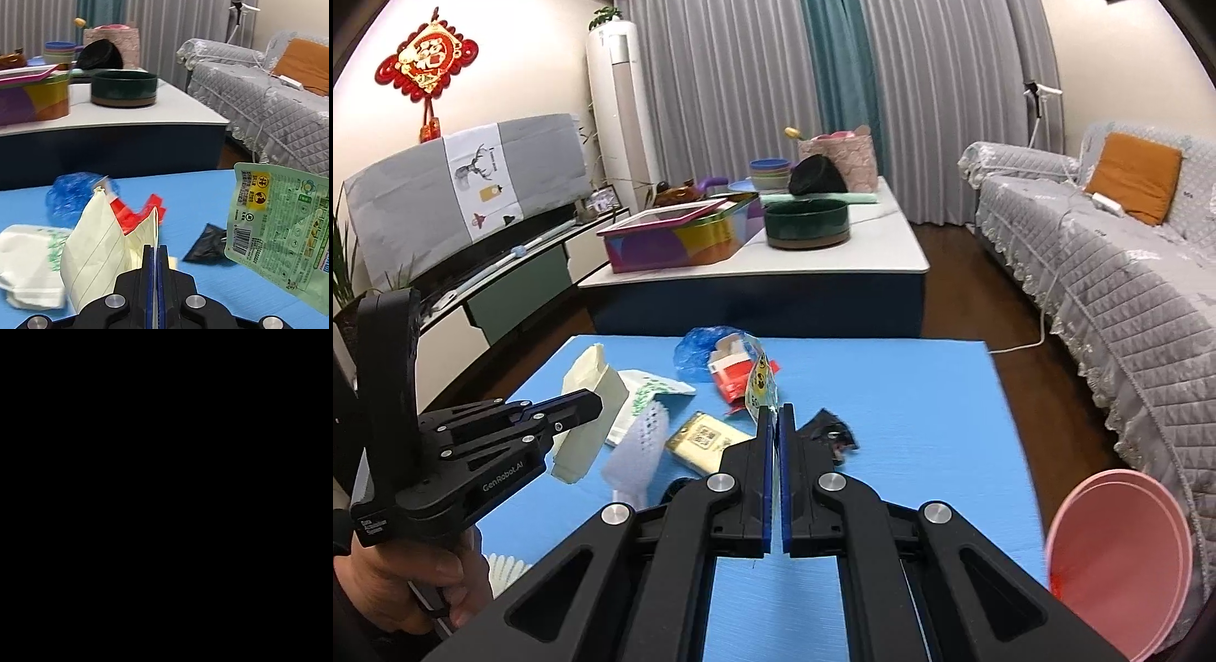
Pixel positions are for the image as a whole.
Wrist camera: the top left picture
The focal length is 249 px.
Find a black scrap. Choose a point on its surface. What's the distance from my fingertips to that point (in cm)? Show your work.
Where the fingertips would meet: at (155, 254), depth ≈ 13.1 cm
Black scrap: at (206, 250), depth ≈ 29.2 cm
Forward = object depth − fingertip depth = 29.2 − 13.1 = 16.1 cm
Right of the fingertips ≈ 6.2 cm
Down from the fingertips ≈ 3.9 cm
Straight-line distance = √(forward² + right² + down²) = √(16.1² + 6.2² + 3.9²) = 17.7 cm
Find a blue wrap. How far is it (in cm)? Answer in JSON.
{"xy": [71, 194], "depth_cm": 33.7}
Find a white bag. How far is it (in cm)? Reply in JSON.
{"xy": [27, 266], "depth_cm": 21.8}
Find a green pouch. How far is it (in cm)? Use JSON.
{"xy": [289, 234], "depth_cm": 17.1}
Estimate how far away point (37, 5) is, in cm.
144.9
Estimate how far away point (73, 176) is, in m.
0.34
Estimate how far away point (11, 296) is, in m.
0.21
